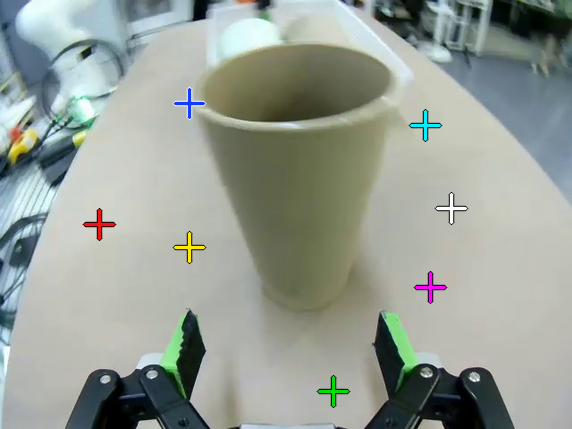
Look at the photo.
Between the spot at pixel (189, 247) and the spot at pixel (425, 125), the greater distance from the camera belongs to the spot at pixel (425, 125).
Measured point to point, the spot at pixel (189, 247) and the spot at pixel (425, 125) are 30.4 centimetres apart.
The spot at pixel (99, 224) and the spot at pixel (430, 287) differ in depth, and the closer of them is the spot at pixel (430, 287).
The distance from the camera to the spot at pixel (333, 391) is 18.6 centimetres.
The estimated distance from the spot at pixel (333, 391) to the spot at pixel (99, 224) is 27.2 centimetres.
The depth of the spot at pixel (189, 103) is 43.9 centimetres.
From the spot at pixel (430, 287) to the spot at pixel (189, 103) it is 40.0 centimetres.
